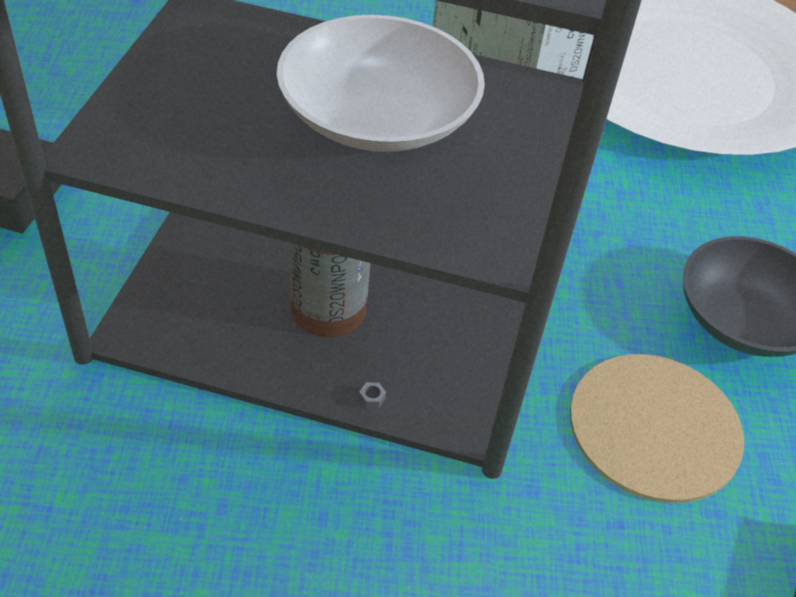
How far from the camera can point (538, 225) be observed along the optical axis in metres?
0.461

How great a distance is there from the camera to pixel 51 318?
0.587 metres

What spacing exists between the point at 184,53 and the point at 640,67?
1.352ft

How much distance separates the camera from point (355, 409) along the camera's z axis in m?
0.553

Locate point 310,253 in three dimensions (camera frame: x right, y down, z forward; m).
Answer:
(-0.047, -0.024, 0.534)

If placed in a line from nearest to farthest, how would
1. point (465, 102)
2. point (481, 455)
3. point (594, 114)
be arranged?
point (594, 114)
point (465, 102)
point (481, 455)

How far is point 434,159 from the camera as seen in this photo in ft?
1.596

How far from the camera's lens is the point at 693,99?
771 mm

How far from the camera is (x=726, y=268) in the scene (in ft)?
2.107

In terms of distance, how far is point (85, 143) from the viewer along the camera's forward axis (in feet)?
1.558

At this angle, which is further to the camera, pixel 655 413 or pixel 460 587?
pixel 655 413

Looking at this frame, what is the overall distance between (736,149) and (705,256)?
120 mm

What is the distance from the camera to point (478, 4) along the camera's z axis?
0.337 metres

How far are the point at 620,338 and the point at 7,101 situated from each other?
0.374 metres

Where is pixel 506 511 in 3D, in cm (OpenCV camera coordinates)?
(5.8, 11.3, 52.5)

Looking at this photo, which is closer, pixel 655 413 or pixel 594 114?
pixel 594 114

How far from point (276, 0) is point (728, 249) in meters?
0.425
